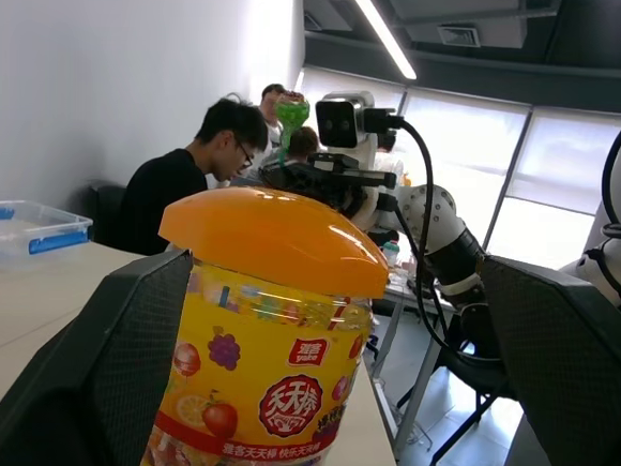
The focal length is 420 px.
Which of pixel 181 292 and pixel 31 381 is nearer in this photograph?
pixel 31 381

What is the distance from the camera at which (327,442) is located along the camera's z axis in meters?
0.20

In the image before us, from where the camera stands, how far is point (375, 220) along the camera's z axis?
404 millimetres

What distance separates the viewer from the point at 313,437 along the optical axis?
0.19 meters

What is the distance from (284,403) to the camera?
0.586 ft

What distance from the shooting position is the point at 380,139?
0.40 meters

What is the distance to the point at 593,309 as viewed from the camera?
0.07 metres

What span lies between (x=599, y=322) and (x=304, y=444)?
0.15 m

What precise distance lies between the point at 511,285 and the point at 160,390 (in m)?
0.07

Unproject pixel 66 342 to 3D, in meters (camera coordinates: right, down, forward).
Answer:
(-0.035, 0.016, 0.059)

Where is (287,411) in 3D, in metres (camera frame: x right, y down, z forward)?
(-0.010, 0.077, 0.180)

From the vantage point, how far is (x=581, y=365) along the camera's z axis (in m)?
0.07

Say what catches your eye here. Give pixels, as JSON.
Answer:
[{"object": "jar", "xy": [269, 336]}]

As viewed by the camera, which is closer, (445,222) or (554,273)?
(554,273)

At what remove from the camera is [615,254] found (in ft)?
1.17

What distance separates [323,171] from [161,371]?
0.29 metres

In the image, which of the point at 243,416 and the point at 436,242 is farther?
the point at 436,242

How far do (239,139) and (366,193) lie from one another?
0.79m
